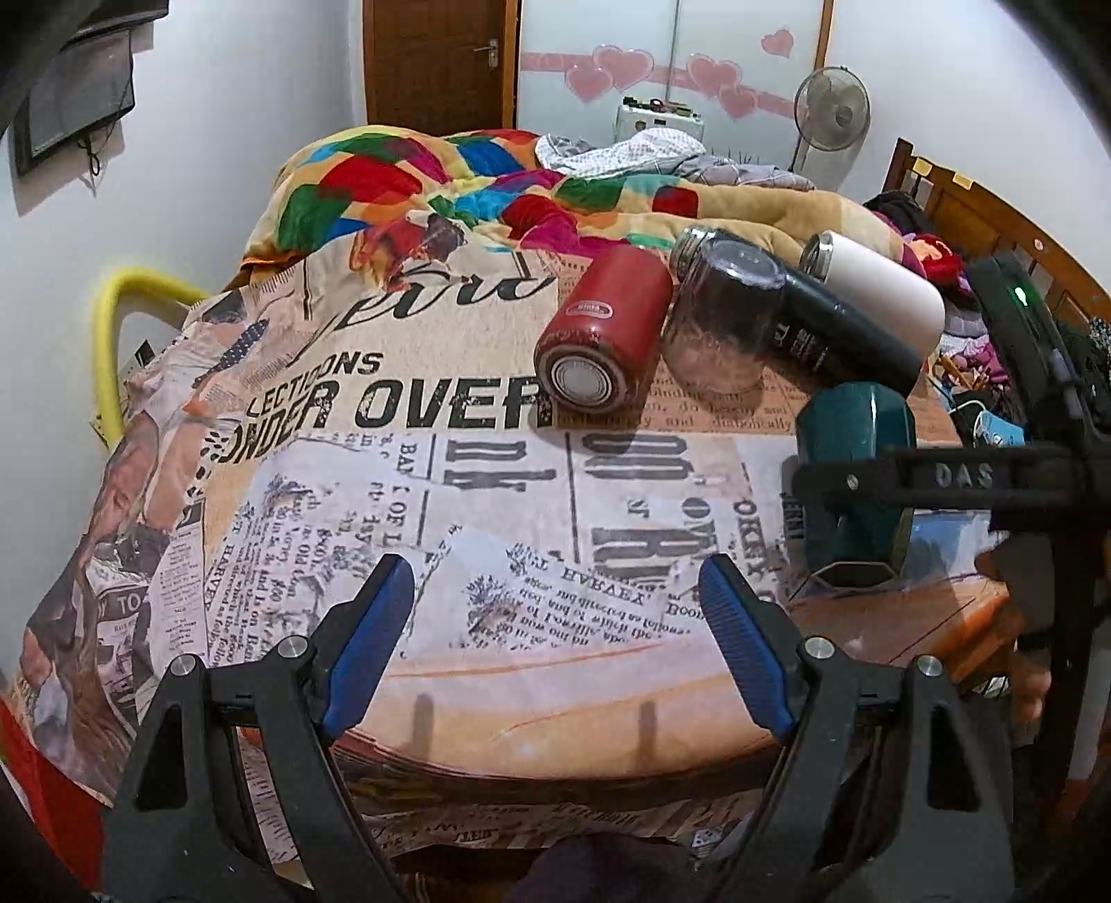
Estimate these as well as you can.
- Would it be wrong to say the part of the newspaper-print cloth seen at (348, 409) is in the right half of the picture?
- yes
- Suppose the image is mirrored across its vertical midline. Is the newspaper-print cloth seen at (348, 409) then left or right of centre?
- right
